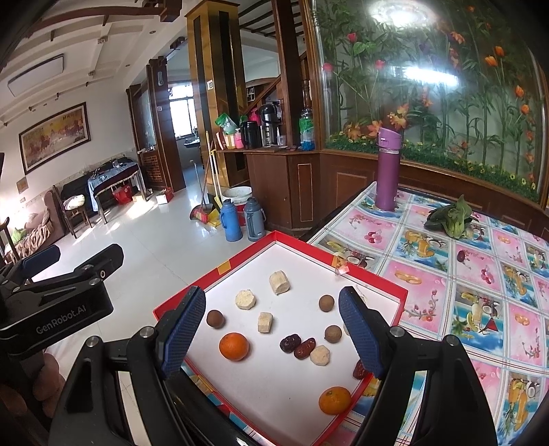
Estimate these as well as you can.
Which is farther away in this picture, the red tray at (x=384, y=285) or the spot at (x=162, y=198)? spot at (x=162, y=198)
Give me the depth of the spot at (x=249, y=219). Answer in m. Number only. 1.72
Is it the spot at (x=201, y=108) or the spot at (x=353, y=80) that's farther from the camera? spot at (x=201, y=108)
